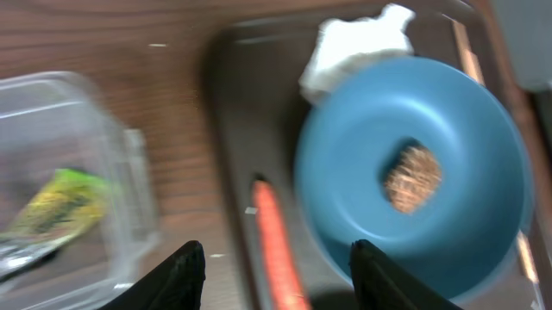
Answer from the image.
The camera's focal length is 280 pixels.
To touch the carrot, the robot must shift its gripper 8 mm right, 126 mm down and 86 mm forward.
In the photo, the bowl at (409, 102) is found to the right of the gripper.
The remaining forward travel before the fingers are even with the bowl is 192 mm.
